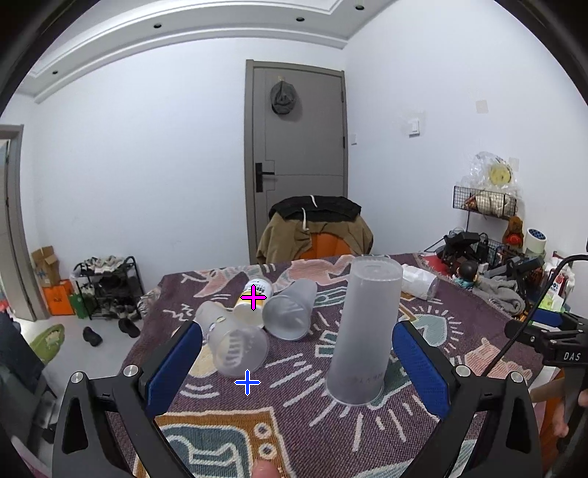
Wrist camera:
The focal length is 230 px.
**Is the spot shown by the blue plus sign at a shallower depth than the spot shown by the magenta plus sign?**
Yes.

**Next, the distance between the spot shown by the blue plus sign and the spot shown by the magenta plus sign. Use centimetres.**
About 16.1 centimetres.

